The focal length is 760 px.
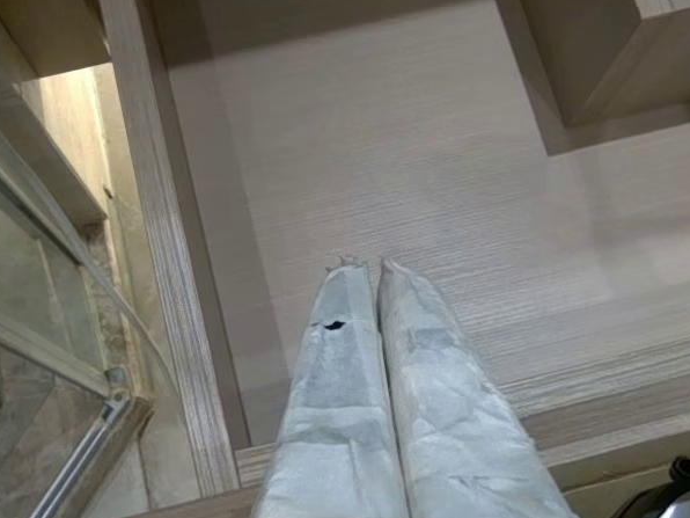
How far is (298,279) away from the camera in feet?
1.482

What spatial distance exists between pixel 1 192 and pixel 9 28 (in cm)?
10.9

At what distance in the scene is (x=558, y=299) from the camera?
45.6cm

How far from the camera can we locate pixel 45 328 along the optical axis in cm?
50.8

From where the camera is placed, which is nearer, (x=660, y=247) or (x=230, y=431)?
(x=230, y=431)

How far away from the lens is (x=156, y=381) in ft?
2.218

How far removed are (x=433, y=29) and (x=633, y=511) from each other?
0.338m

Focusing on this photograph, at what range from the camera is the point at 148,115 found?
351mm

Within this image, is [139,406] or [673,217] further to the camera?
[139,406]

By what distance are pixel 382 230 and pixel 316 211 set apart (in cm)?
4.2

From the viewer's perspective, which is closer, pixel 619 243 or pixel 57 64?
pixel 619 243

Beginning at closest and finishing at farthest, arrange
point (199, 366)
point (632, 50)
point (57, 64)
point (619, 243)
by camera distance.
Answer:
point (199, 366) → point (632, 50) → point (619, 243) → point (57, 64)

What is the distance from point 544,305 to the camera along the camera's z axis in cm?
45.4

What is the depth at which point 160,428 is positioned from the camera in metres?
0.667

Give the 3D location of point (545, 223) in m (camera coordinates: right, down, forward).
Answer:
(0.124, -0.021, 0.473)

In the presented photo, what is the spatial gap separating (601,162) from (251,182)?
22.1 centimetres

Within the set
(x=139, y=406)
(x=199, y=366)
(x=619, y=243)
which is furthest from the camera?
(x=139, y=406)

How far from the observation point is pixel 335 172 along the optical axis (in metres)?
0.478

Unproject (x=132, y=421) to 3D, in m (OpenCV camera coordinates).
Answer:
(-0.188, 0.145, 0.646)

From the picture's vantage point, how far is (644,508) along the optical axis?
45.6cm

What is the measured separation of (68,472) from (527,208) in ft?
1.396

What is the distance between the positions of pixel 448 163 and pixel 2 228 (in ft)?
0.967

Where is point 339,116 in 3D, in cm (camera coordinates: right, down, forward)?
(-0.4, -9.0, 49.1)
